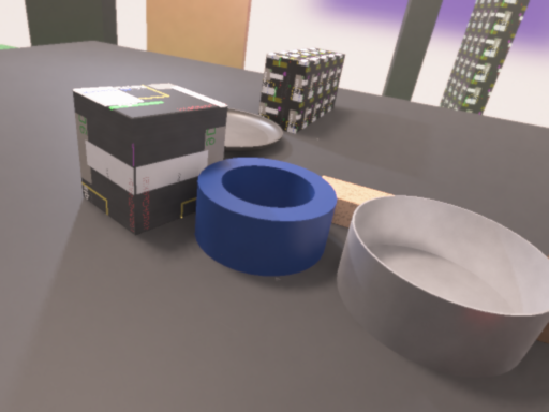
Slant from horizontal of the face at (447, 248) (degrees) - 89 degrees
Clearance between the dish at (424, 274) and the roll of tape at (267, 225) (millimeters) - 16 mm
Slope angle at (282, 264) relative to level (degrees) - 90 degrees
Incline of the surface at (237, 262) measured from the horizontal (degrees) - 90 degrees
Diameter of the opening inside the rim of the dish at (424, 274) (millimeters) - 134 mm
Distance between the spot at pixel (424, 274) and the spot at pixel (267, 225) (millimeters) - 142 mm
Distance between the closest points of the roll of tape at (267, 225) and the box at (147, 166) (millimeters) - 5 mm
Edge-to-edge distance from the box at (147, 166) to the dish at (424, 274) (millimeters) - 130 mm
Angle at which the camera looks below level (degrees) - 28 degrees
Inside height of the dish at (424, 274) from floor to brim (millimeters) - 49 mm
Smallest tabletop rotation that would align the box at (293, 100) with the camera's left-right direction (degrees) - 67 degrees
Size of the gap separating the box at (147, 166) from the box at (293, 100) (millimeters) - 250 mm
